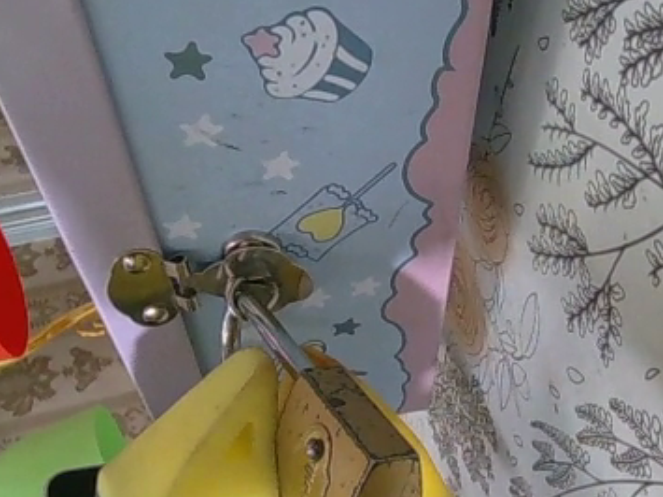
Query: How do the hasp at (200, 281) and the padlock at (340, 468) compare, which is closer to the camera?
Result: the padlock
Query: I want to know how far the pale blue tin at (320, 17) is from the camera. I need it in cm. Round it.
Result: 12 cm
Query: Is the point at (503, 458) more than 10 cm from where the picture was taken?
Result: yes
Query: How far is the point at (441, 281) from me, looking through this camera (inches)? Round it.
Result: 7 in
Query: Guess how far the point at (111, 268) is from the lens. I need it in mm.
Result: 144 mm
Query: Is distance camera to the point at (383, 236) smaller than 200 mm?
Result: yes
